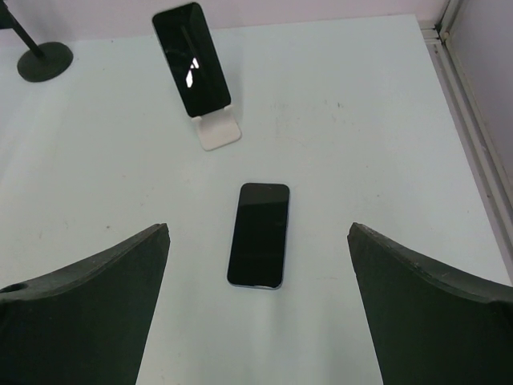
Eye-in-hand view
Query: The white phone stand located at (218, 128): nearer than 34 inches to the end effector's fingertips?
Result: Yes.
Query: The dark phone located at (180, 27) — how far ahead of the fingertips along the approach axis?
Result: 14.0 inches.
Query: In order to align with the dark phone located at (180, 27), should the arm translate left or right?
Result: Left.
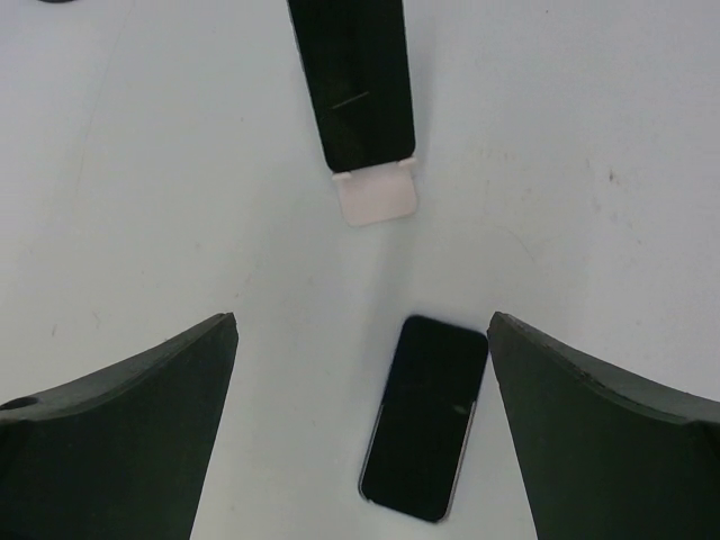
Query: The dark phone located at (351, 39): nearer than 17 inches to the end effector's fingertips?
Result: Yes.
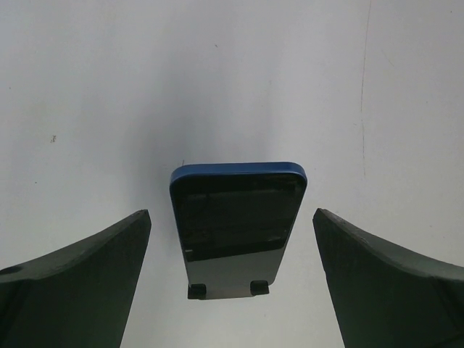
Query: The phone located at (235, 209): nearer than 0.98 inches to the end effector's fingertips?
Result: Yes.
